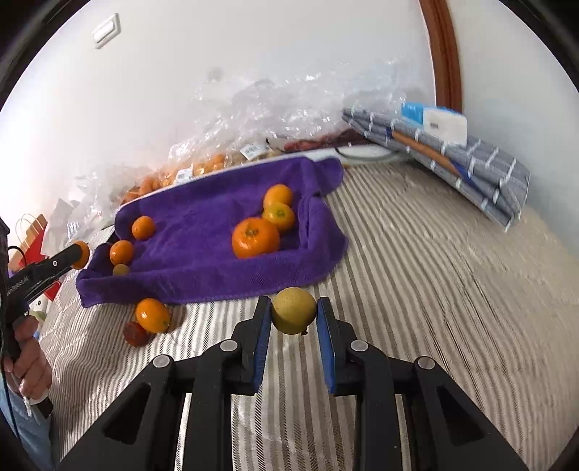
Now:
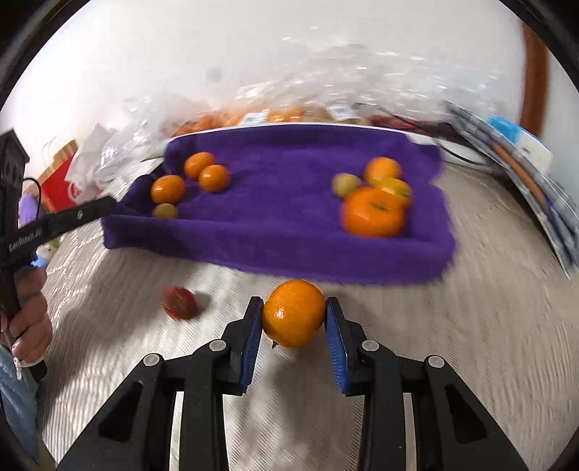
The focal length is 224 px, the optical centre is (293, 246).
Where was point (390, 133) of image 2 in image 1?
[288, 161]
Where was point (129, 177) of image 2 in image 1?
[92, 245]
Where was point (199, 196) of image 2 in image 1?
[144, 253]
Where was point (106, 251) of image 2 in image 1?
[84, 310]
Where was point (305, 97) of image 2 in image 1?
[223, 144]
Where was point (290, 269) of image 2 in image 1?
[202, 295]
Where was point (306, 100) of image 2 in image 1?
[223, 146]
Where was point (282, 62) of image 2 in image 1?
[200, 115]
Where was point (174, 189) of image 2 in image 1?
[125, 251]
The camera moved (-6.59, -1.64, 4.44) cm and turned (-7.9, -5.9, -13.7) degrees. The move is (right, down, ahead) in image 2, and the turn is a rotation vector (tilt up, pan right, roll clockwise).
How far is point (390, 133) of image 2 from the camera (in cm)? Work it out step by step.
In image 1: (288, 161)
Lens distortion: too large to triangulate
Depth by eye: about 24.3 cm
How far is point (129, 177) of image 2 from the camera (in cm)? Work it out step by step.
In image 1: (92, 245)
Lens distortion: too large to triangulate
Depth by eye: about 34.7 cm
